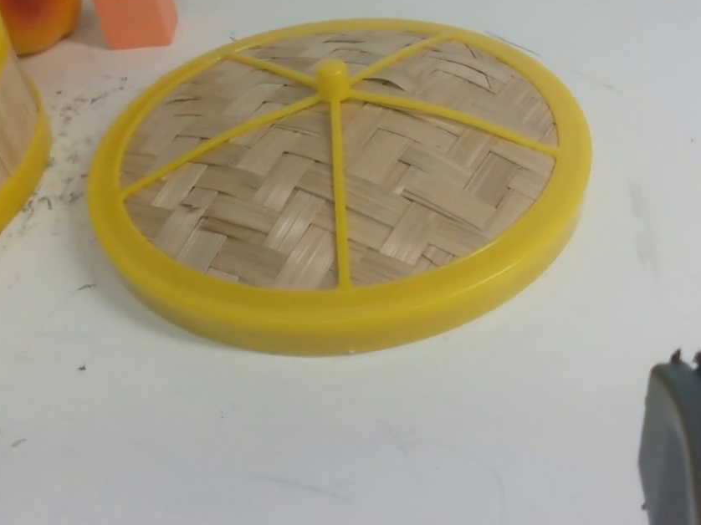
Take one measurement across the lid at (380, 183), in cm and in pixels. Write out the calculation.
True size ≈ 21.0 cm
Endpoints: (90, 203), (588, 170)
Size in the image = √((588 − 90)² + (203 − 170)²) = 499 px
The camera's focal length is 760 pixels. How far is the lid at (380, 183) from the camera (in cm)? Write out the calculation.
Distance from the camera = focal length × true size / size in the image = 760 × 21.0 / 499 = 32.0 cm
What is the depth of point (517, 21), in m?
0.44
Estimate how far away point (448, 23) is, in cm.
44.8
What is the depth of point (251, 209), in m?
0.30
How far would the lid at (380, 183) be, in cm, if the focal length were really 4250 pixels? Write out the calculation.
Distance from the camera = focal length × true size / size in the image = 4250 × 21.0 / 499 = 178.9 cm
